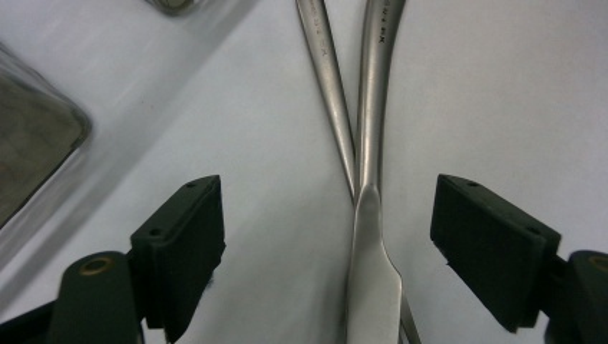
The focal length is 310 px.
[INFO] nearest to cam (point [303, 264]|point [191, 255]): Point [191, 255].
[INFO] distance camera to point [559, 139]: 5.7 inches.
[INFO] the knife at pixel [373, 273] distance from lens: 4.9 inches.
[INFO] point [524, 111] z-depth: 5.8 inches.
[INFO] estimated depth of point [144, 93]: 5.6 inches.
[INFO] range to point [287, 179]: 5.5 inches.
[INFO] depth reading for point [298, 258]: 5.3 inches.
